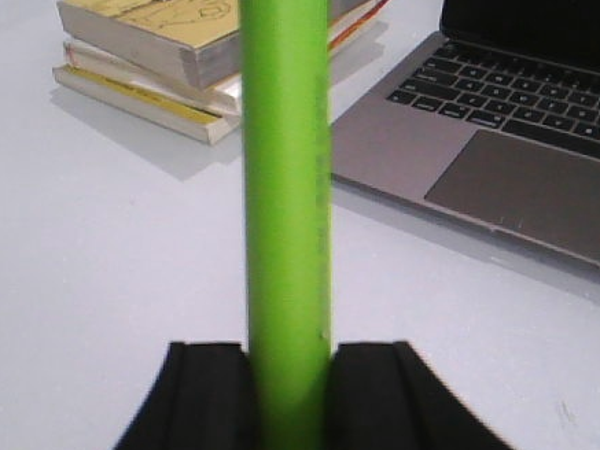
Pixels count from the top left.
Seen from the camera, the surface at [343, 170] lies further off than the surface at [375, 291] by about 63 millimetres.
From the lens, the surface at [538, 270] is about 350 millimetres away.
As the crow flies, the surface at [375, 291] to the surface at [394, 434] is 250 millimetres.
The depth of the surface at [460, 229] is 374 millimetres.
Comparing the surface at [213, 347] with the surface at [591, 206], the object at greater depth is the surface at [591, 206].
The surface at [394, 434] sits 92 millimetres from the camera.
